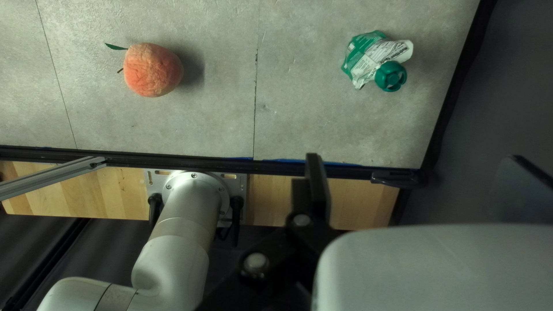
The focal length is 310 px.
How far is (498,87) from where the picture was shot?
42.3cm

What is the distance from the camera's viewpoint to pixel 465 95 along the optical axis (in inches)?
19.10

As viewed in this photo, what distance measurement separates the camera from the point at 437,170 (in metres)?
0.55

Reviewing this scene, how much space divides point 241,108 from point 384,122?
23.9 cm

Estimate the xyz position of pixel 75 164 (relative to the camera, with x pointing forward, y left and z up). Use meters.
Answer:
(0.502, 0.326, -0.017)

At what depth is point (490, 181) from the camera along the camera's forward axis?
1.404 ft

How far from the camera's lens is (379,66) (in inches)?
13.16

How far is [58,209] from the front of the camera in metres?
0.61

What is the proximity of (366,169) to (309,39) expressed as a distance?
249 millimetres

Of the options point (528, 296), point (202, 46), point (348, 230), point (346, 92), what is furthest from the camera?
point (348, 230)

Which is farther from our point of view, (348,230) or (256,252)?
(348,230)

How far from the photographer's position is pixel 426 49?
460 millimetres

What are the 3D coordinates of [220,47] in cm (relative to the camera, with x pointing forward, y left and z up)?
(45.7, 8.3, 15.9)

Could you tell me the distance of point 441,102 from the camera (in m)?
0.50

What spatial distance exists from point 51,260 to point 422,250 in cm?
111.2

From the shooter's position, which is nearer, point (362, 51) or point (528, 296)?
point (528, 296)

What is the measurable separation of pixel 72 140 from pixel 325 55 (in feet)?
1.47

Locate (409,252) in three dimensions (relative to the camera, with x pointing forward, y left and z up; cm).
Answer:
(7.5, -3.2, -2.4)

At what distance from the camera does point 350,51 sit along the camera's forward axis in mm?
445

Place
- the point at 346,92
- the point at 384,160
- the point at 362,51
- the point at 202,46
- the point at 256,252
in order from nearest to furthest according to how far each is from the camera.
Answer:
the point at 256,252
the point at 362,51
the point at 202,46
the point at 346,92
the point at 384,160

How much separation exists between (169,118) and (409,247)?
492mm

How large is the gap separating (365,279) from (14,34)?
58.4 centimetres

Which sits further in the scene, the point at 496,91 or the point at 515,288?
the point at 496,91
